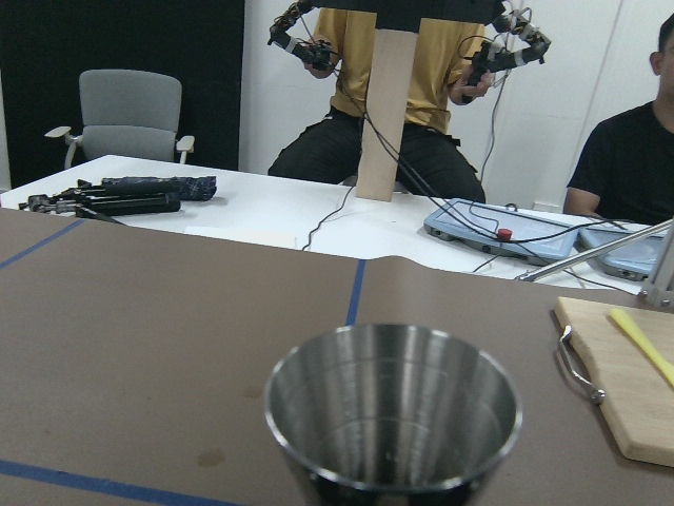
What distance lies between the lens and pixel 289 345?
1.541 feet

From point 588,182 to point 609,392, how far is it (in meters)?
1.233

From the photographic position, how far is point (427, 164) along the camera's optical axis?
1.471 meters

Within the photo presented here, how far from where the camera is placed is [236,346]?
1.514ft

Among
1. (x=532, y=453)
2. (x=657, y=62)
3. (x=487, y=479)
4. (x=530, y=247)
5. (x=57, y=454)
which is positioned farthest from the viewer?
(x=657, y=62)

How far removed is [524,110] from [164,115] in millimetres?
1697

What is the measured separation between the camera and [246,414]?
382mm

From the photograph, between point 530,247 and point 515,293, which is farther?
point 530,247

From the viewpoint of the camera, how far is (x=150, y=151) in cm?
223.1

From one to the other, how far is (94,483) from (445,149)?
136.4cm

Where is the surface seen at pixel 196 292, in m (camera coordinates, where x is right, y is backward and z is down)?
(-0.156, -0.543, 0.041)

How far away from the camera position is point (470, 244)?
3.318ft

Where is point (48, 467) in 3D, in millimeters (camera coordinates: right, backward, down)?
(-190, -320, 139)

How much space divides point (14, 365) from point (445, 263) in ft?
2.321

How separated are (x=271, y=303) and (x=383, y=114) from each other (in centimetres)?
76.8

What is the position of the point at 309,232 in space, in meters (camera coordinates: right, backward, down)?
(-0.059, -1.008, -0.048)

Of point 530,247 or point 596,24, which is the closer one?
point 530,247

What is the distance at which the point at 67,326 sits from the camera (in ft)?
1.520

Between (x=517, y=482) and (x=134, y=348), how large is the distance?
13.20 inches

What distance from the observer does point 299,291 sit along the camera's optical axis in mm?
568

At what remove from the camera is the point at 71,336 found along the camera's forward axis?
449 millimetres

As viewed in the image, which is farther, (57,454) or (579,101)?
(579,101)

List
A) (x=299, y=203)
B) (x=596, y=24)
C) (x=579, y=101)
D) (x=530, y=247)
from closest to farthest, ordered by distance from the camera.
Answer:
(x=530, y=247)
(x=299, y=203)
(x=596, y=24)
(x=579, y=101)
